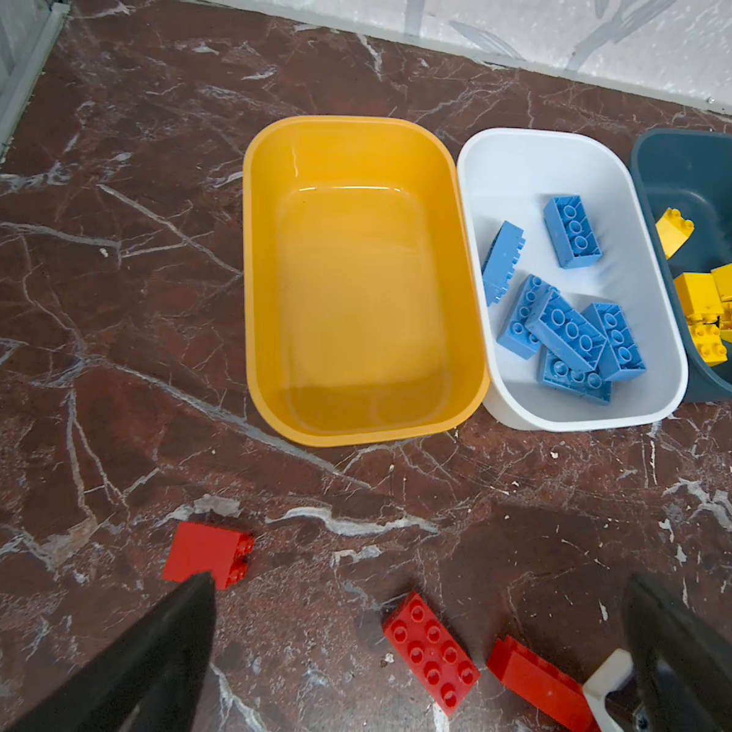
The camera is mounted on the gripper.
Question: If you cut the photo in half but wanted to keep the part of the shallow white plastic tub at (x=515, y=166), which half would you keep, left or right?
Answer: right

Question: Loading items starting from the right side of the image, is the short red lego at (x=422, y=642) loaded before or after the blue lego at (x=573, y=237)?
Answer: after

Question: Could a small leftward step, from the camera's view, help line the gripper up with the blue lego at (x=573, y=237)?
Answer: no

